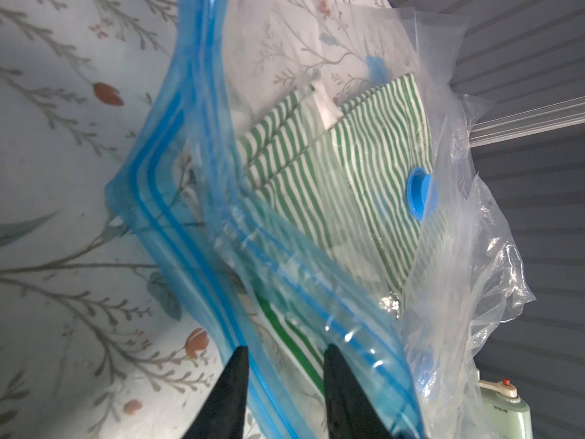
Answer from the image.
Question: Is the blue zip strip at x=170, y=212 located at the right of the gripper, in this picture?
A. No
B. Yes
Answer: A. No

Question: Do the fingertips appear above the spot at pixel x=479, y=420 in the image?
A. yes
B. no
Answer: A. yes

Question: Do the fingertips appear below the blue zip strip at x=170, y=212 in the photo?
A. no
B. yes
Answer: B. yes

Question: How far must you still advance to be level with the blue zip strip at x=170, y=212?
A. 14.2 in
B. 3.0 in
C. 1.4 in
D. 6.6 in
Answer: C. 1.4 in

